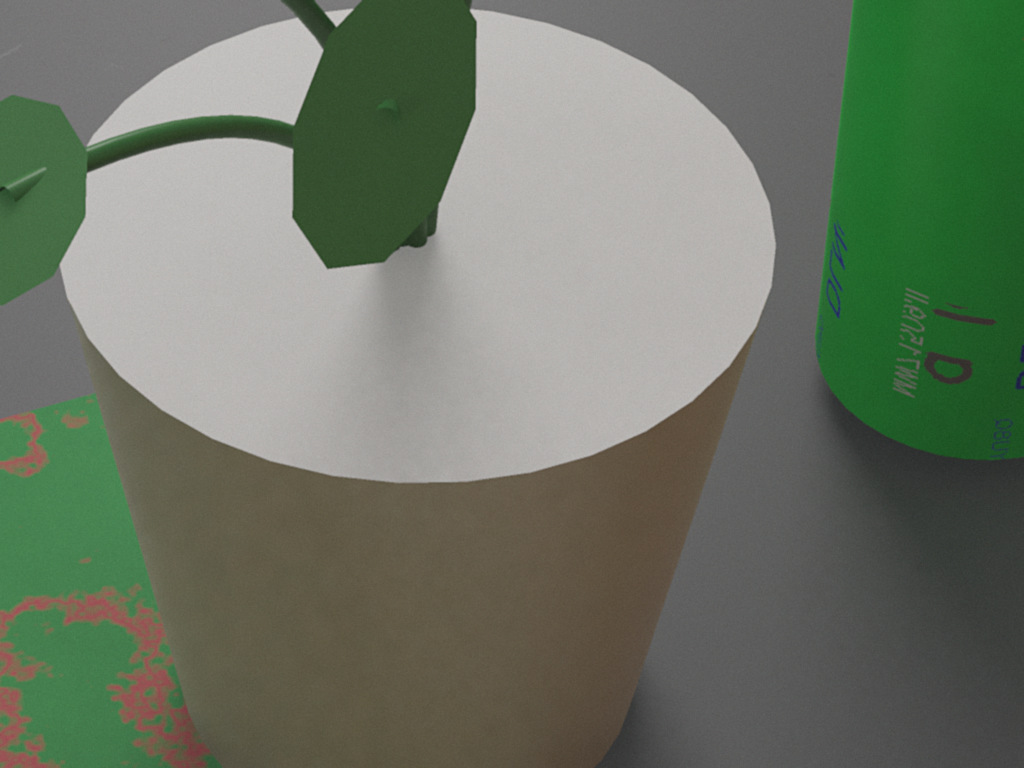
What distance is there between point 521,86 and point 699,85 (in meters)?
0.188

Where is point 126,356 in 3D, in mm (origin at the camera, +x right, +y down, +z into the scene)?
(-66, -5, 699)

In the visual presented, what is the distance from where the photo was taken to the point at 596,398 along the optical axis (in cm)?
69.6

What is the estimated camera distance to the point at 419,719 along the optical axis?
0.739 metres

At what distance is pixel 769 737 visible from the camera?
0.795m

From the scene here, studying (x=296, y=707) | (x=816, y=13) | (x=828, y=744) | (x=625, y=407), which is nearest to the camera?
(x=625, y=407)

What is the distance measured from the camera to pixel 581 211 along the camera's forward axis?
0.730 metres

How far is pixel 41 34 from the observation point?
944 millimetres

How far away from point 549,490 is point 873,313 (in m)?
0.160

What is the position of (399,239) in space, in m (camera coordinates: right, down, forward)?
(-0.016, -0.021, 0.583)

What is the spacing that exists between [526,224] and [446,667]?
0.263ft

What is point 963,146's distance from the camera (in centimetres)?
78.8

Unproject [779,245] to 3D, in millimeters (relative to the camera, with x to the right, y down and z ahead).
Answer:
(59, -31, 899)

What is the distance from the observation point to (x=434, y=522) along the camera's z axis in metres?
0.689

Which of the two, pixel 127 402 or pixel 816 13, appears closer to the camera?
pixel 127 402

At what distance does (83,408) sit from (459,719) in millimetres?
150

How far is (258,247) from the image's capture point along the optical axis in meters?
0.721

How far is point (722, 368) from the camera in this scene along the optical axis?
2.303 ft

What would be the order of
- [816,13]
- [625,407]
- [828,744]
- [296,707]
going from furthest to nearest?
[816,13] → [828,744] → [296,707] → [625,407]

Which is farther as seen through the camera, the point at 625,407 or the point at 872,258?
the point at 872,258

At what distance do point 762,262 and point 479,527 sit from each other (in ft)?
0.243

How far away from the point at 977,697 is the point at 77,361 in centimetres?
20.5
